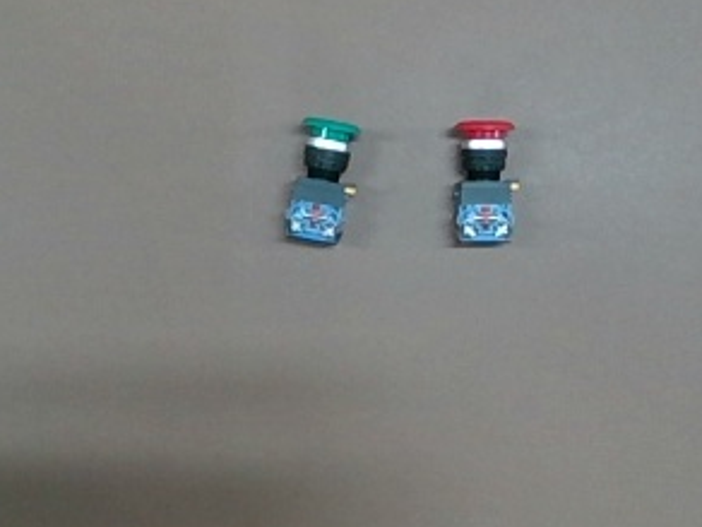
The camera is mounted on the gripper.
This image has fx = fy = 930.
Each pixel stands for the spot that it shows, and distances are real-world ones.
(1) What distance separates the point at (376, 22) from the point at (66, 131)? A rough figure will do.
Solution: 0.22 m
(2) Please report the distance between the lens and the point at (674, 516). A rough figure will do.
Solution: 0.62 m
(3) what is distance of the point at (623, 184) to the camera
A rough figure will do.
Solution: 0.61 m
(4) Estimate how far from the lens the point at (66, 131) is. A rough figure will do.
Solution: 0.63 m
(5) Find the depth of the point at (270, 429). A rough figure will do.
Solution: 0.63 m
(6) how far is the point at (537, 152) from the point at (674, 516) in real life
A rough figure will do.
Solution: 0.26 m
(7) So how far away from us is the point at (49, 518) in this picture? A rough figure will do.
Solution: 0.64 m
